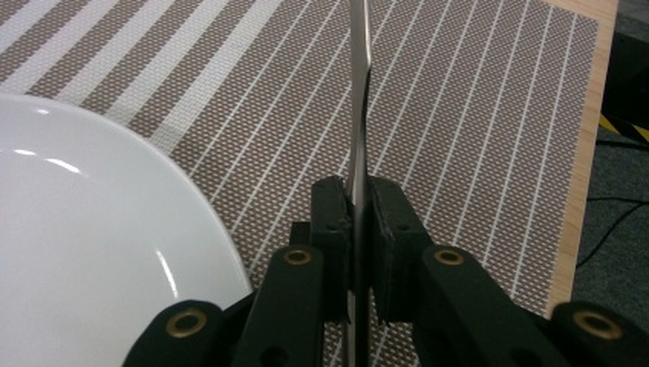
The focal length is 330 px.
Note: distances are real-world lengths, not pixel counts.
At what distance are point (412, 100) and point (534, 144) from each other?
56mm

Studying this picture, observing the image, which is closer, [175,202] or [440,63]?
[175,202]

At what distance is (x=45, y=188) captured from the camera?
4.46 inches

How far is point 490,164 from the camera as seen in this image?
13.9cm

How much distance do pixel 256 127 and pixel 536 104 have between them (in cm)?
12.7

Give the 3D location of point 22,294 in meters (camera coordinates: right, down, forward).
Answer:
(-0.096, 0.035, 0.105)

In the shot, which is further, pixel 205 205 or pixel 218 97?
pixel 218 97

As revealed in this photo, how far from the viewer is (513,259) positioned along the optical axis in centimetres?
12.5

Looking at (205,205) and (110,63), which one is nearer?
(205,205)

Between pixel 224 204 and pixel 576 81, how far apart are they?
0.172 metres

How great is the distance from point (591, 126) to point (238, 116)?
0.518 feet

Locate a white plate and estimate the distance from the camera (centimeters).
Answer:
(92,213), 11.2 centimeters

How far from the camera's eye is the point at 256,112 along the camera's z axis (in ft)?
0.459

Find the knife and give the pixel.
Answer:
(360, 75)

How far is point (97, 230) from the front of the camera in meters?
0.111

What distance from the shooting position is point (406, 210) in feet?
0.263

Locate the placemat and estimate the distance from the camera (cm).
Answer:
(459, 115), 14.7 cm

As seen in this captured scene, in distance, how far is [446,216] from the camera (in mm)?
130

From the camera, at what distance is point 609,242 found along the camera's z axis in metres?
0.771

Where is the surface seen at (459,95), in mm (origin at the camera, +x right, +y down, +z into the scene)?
(62, -40, 150)
